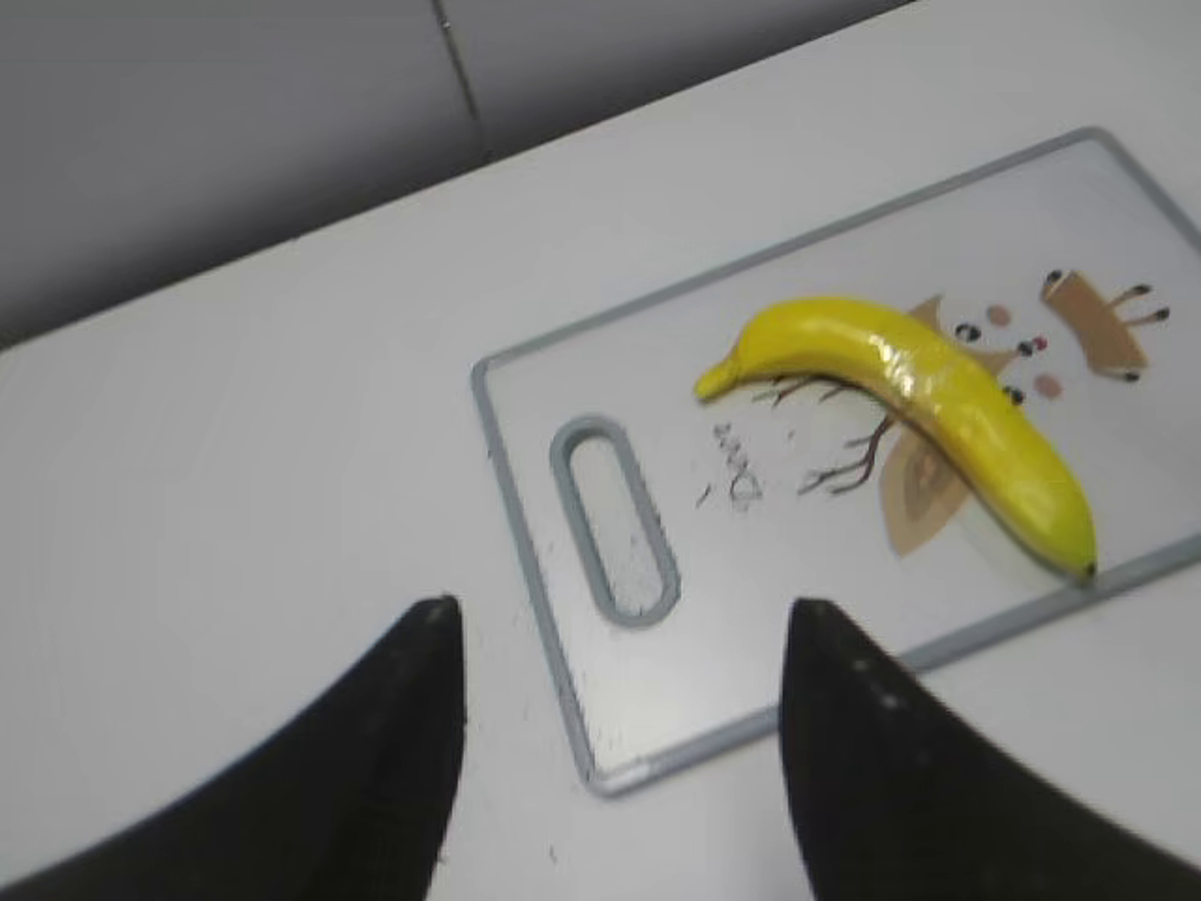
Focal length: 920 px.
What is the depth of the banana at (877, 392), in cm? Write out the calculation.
Physical size ≈ 15.9 cm
Opposite edges: (743, 328), (1079, 488)
Apparent size = √((1079 − 743)² + (488 − 328)²) = 372 px
Distance from the camera = focal length × physical size ÷ apparent size = 920 × 15.9 ÷ 372 = 39.3 cm
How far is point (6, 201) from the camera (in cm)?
54.6
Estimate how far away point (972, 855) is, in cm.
6.7
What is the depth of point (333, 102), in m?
0.564
